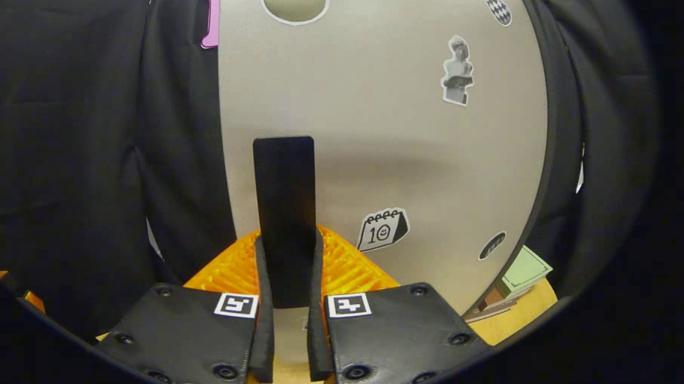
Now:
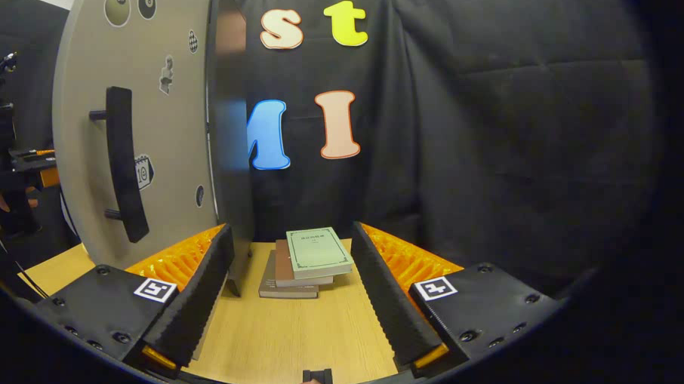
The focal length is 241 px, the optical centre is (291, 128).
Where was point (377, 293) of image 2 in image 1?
on the gripper
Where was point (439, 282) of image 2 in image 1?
on the gripper
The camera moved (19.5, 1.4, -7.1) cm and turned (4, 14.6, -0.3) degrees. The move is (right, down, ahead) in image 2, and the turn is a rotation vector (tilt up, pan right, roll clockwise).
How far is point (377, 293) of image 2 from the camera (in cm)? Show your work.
Same point in image 1: it moves with the camera, so can't triangulate
Estimated depth ≈ 7.3 cm
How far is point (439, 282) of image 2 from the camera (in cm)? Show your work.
Same point in image 1: it moves with the camera, so can't triangulate
Estimated depth ≈ 5.2 cm
